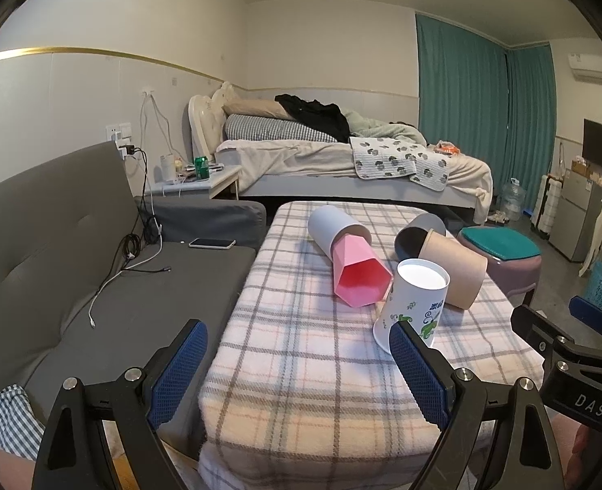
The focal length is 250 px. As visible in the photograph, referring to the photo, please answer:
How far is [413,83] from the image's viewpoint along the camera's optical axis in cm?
238.3

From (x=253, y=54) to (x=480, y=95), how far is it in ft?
9.86

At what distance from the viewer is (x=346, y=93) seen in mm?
2503

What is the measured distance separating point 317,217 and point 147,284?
0.57 metres

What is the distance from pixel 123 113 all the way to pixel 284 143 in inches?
39.49

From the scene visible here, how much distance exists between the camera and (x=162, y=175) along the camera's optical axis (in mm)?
1144

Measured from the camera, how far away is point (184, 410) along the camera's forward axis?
0.33m

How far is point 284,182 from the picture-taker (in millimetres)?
1538

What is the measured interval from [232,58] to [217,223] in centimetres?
215.2

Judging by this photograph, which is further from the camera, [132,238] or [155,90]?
[155,90]

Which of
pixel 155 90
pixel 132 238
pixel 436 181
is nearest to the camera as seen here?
pixel 132 238

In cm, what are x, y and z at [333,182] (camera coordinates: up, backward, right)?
(38.9, -151.6, 19.9)

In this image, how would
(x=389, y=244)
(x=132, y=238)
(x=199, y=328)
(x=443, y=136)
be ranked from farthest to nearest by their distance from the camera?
(x=443, y=136), (x=132, y=238), (x=389, y=244), (x=199, y=328)

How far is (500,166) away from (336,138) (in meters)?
2.94

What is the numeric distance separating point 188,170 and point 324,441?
53.21 inches

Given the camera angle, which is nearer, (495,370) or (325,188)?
(495,370)

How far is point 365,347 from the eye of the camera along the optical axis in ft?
0.77

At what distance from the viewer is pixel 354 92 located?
8.170 ft

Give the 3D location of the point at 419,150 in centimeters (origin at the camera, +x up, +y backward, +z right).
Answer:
(64.8, -148.0, 80.4)

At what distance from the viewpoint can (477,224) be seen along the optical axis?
5.118 feet

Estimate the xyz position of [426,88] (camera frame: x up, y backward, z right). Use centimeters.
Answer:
(197.4, -239.1, 156.0)

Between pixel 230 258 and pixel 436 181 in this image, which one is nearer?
pixel 230 258

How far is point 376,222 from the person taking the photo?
535 millimetres
